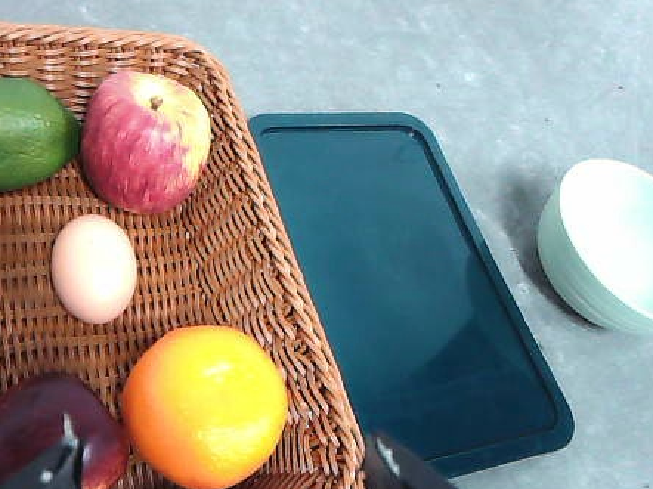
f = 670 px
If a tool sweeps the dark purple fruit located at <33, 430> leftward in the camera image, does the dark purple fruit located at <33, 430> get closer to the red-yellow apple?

no

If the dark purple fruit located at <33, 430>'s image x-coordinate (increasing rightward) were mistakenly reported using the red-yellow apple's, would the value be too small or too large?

too large

